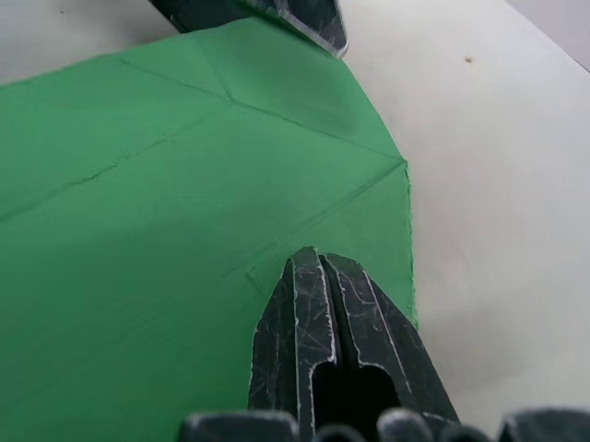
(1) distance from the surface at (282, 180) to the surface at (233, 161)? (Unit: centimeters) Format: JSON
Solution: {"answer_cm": 1.7}
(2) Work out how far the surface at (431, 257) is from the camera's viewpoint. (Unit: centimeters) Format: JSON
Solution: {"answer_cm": 12.4}
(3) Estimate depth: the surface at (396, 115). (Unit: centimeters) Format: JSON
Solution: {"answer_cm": 15.3}
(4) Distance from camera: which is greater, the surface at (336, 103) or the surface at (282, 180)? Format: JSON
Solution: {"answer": "surface at (336, 103)"}
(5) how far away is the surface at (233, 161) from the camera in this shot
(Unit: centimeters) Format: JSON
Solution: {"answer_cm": 11.8}
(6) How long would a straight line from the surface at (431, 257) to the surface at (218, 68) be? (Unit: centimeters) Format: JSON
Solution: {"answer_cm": 10.3}
